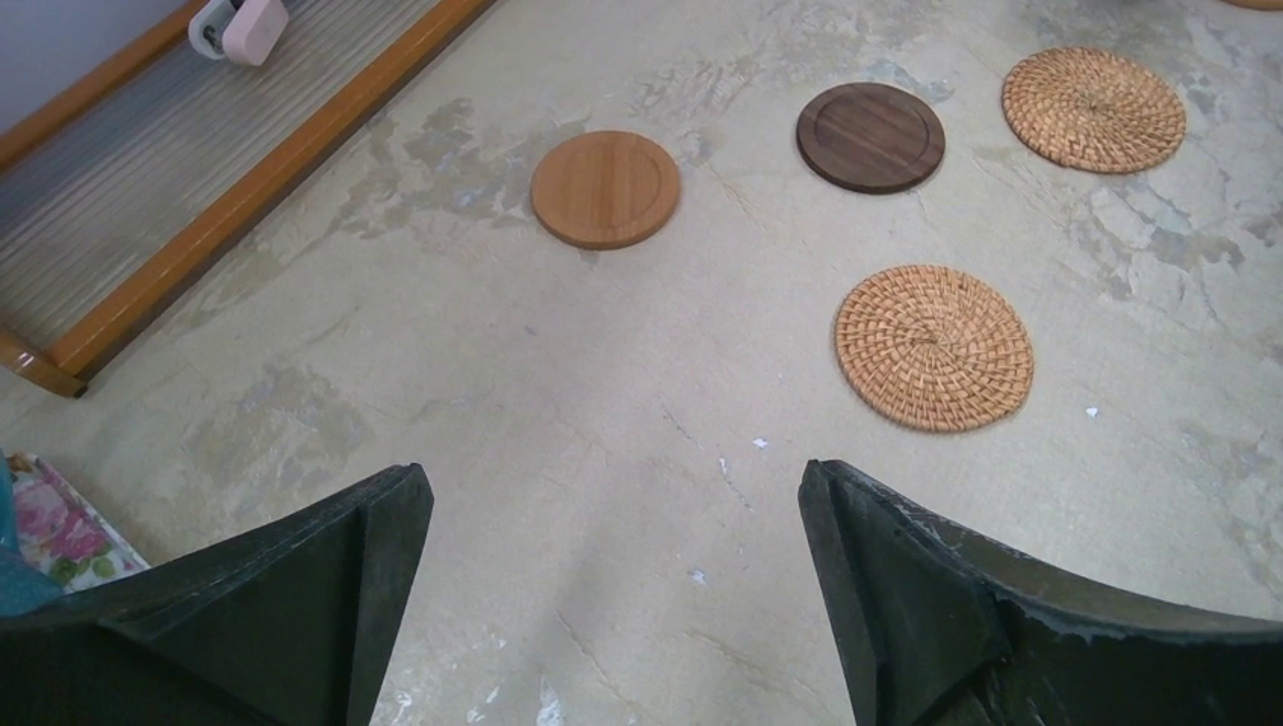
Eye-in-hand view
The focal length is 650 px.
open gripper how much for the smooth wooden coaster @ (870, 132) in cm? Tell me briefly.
That'd be about 9 cm.
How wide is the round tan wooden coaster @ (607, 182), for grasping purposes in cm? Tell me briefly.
Somewhere near 9 cm.
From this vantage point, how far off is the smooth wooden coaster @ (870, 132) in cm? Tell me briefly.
40 cm from the camera.
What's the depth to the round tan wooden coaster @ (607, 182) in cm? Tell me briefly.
Maybe 39 cm.
